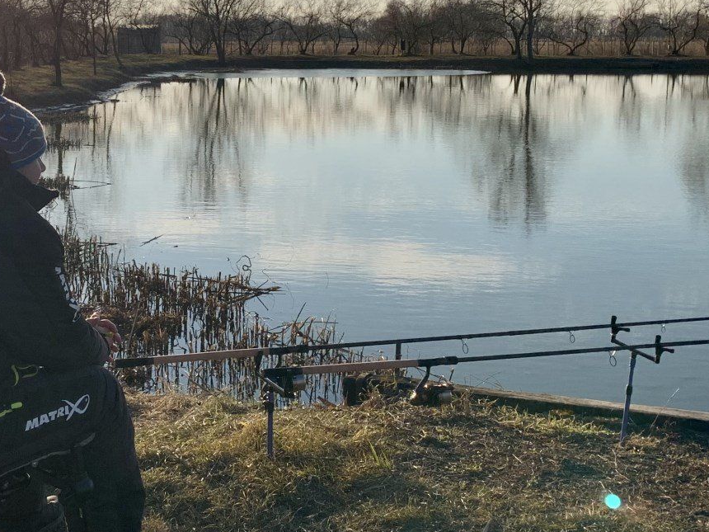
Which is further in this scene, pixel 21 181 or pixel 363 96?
pixel 363 96

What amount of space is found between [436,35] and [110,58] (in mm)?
23690

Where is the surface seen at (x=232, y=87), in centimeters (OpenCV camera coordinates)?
(-527, -775, 4198)

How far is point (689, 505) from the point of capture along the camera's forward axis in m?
3.70

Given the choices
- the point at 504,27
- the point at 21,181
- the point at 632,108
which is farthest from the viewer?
the point at 504,27

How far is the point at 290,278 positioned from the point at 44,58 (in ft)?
126

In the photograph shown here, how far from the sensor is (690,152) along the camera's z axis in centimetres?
2031

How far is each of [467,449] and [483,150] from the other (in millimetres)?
16872

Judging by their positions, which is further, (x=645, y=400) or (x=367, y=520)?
(x=645, y=400)

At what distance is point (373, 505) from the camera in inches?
140

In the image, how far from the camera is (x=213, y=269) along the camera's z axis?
33.3 feet

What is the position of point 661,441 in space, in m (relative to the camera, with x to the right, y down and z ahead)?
(1.22, 0.70, 4.33)

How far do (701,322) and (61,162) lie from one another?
12947 mm

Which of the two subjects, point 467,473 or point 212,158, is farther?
point 212,158

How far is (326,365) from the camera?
4.58 metres

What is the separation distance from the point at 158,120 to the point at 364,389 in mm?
22668

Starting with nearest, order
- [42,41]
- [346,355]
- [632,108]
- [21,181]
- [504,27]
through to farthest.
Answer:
[21,181]
[346,355]
[632,108]
[42,41]
[504,27]

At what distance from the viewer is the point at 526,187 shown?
15819mm

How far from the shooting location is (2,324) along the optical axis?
229 cm

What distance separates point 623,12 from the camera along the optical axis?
214ft

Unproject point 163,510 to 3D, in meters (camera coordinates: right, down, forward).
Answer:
(-0.66, 0.84, 3.42)

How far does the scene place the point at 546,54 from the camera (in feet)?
206

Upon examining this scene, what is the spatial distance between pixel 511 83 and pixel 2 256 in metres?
43.8
